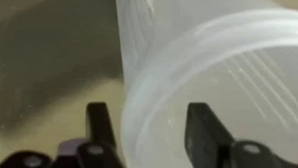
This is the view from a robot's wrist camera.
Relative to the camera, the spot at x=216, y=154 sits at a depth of 0.14m.
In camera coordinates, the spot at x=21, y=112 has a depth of 0.34m.
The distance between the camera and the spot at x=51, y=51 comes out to 0.32m.
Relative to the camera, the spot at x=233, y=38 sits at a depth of 0.14m.
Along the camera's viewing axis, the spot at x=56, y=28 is 0.31m out.
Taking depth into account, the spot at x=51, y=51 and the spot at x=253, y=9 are 0.21m apart.
